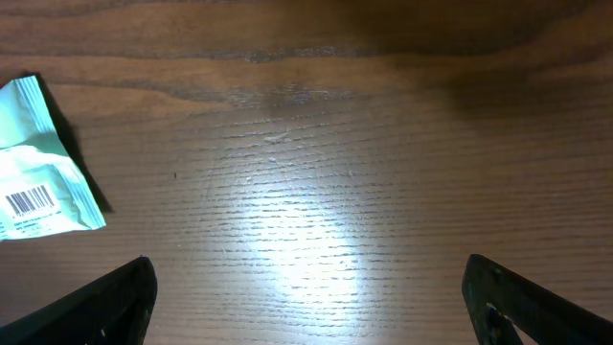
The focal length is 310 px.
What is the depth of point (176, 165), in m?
0.168
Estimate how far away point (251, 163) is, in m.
0.163
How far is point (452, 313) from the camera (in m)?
0.179
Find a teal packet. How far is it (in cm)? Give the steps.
Pixel: (48, 202)
Edges: (32, 77), (52, 233)
Apparent span = √((52 - 32)² + (233 - 77)²) = 157 px
True span ≈ 8.5 cm
Depth = focal length · true span / apparent span = 310 · 8.5 / 157 = 16.8 cm
